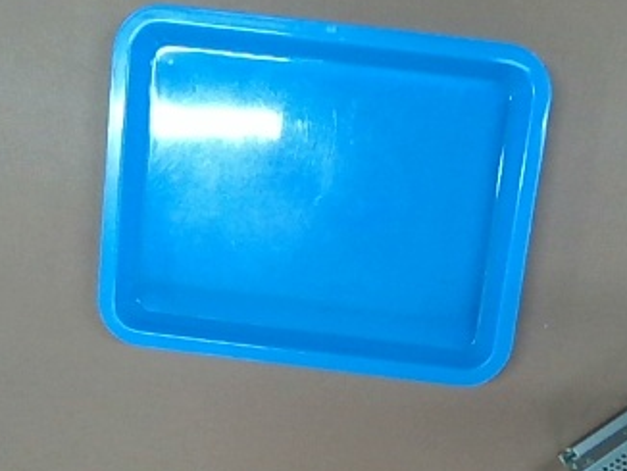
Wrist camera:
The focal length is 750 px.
the blue tray at pixel (320, 189) est. width - 333 mm
